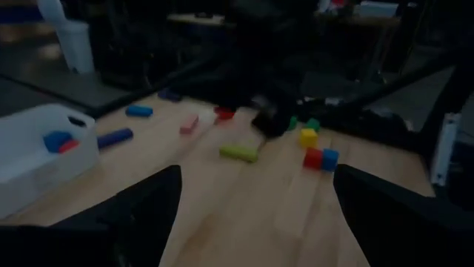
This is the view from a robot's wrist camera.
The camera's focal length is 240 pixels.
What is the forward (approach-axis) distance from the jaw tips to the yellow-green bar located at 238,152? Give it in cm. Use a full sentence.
Along the tool axis, the yellow-green bar located at 238,152 sits beyond the tool tip by 35.1cm.
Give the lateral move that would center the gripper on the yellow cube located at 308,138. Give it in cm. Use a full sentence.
I need to move sideways to line up with the yellow cube located at 308,138, and the move is 14.4cm to the right.
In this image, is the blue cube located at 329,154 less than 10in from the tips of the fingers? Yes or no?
No
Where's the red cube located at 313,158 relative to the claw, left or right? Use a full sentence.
To center on the red cube located at 313,158, the arm must translate right.
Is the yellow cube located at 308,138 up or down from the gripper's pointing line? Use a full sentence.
To aim directly at the yellow cube located at 308,138, the end effector must shift, in its own frame, down.
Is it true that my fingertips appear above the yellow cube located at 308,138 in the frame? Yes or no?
No.
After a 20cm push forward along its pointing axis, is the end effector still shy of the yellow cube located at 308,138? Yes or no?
Yes
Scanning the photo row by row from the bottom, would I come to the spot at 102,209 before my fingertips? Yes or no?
Yes.
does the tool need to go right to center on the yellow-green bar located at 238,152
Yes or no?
No
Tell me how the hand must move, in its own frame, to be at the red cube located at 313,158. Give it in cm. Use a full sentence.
In the end effector's own frame, reaching the red cube located at 313,158 takes a move of 13.7cm to the right, 14.8cm down and 33.4cm forward.
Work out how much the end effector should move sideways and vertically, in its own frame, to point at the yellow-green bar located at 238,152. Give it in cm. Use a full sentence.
The sideways and vertical offset from the gripper's axis to the yellow-green bar located at 238,152 is 1.3cm to the left and 14.3cm down.
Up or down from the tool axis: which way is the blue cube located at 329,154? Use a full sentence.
For pointing at the blue cube located at 329,154, the required vertical shift in the gripper's frame is down.
